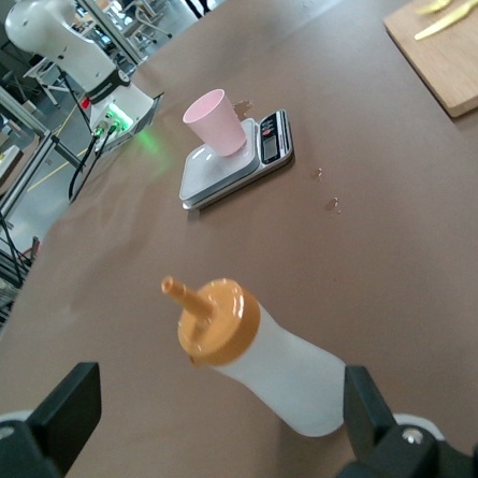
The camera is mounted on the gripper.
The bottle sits 7.3 cm from the gripper's fingertips.
